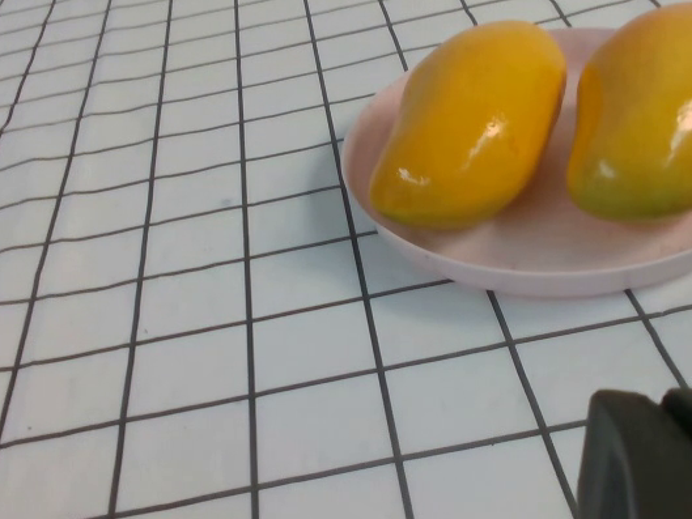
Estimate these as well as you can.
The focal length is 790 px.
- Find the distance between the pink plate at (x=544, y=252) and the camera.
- Roughly 0.314 m.
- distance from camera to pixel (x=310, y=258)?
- Roughly 0.338 m.
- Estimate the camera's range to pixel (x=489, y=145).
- Roughly 0.301 m.
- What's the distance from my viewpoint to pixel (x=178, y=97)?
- Roughly 0.466 m.
